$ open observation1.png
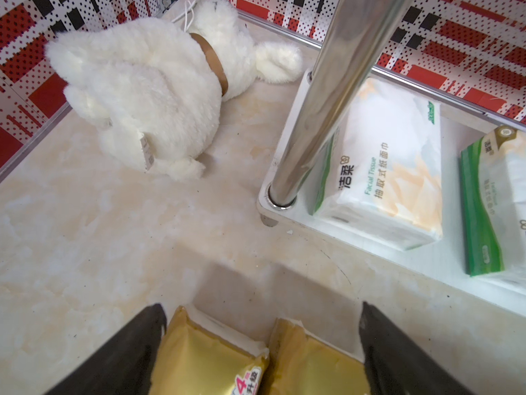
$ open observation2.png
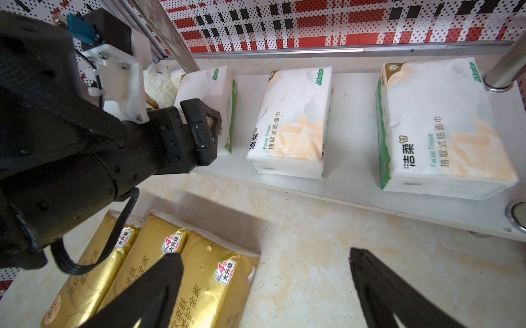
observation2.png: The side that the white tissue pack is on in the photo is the right.
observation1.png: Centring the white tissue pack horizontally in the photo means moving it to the left.
